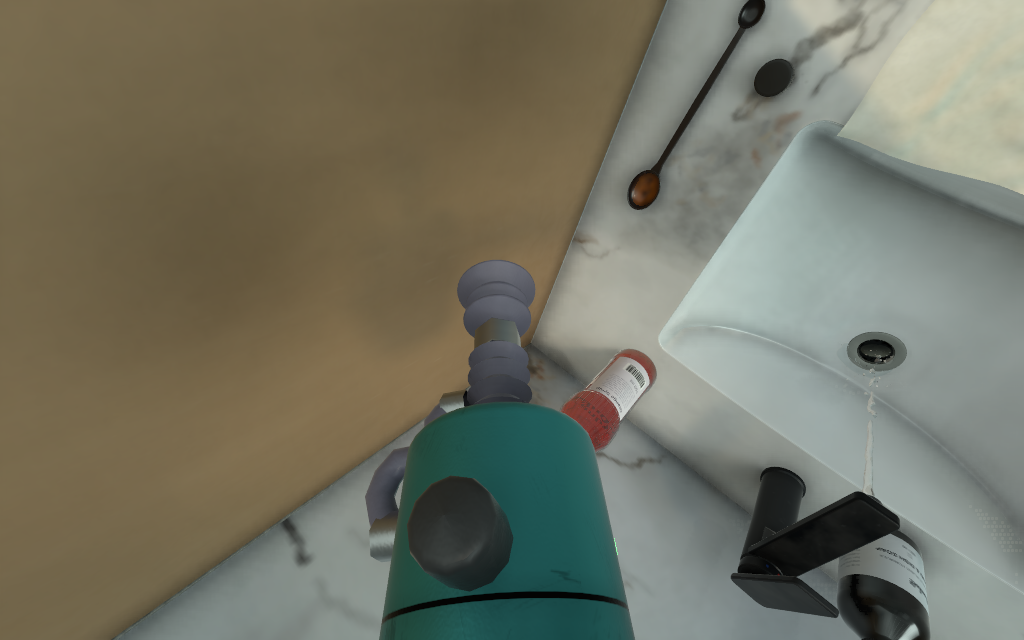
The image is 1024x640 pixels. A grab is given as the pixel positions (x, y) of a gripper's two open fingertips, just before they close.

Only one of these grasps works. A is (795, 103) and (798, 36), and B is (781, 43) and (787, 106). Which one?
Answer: B

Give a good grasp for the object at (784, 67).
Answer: [[760, 108], [792, 44]]

